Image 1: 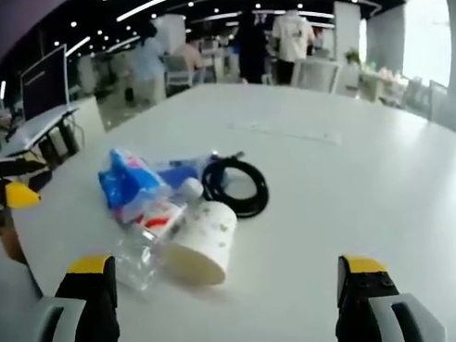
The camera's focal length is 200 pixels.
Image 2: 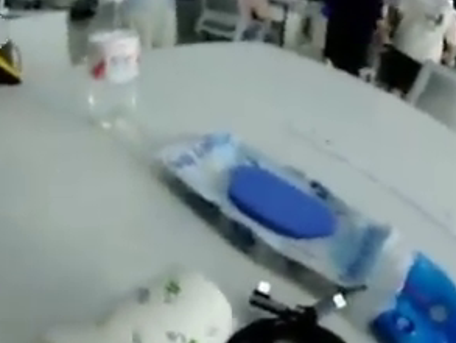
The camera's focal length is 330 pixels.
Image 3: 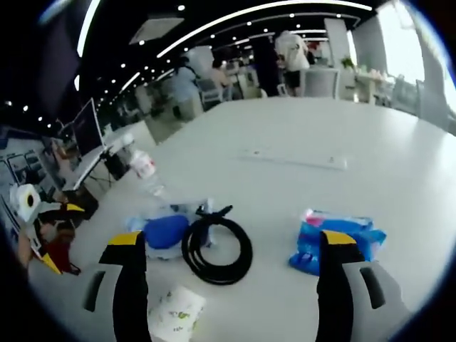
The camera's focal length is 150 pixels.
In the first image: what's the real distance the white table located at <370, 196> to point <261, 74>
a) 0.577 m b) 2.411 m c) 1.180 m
b) 2.411 m
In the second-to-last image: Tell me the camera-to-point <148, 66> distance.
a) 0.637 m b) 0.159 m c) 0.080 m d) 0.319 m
a) 0.637 m
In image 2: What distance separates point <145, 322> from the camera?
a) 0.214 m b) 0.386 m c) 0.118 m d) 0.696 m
c) 0.118 m
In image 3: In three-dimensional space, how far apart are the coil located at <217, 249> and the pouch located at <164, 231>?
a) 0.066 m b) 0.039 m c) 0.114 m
c) 0.114 m
